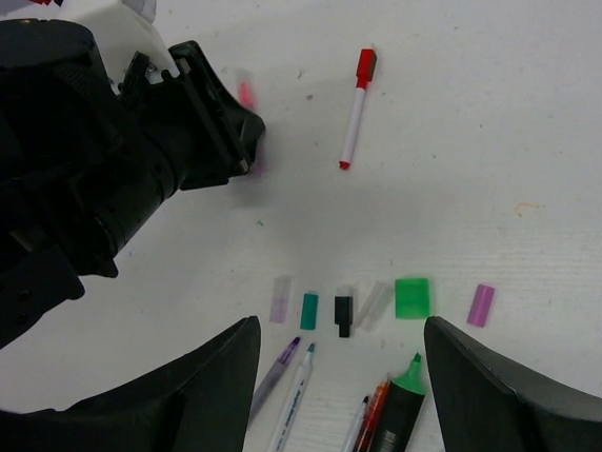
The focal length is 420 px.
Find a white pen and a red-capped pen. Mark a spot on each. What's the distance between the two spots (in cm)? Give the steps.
White pen: at (296, 394), depth ≈ 35.0 cm
Red-capped pen: at (368, 57), depth ≈ 35.3 cm
Difference across the image ≈ 29.4 cm
Depth difference = 35.3 − 35.0 = 0.3 cm
Distance = √(difference across the image² + depth difference²) = √(29.4² + 0.3²) = 29.4 cm
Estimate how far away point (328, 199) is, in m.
0.364
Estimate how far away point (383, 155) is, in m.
0.352
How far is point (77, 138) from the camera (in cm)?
19.3
